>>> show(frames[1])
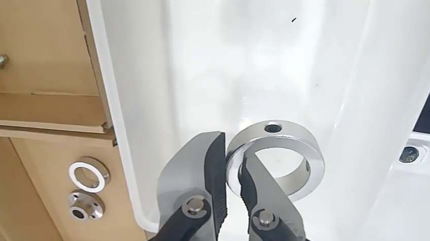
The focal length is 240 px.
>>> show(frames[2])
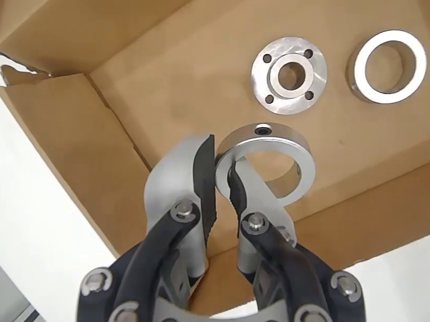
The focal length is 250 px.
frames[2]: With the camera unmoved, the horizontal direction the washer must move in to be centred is left.
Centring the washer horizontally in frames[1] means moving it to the right.
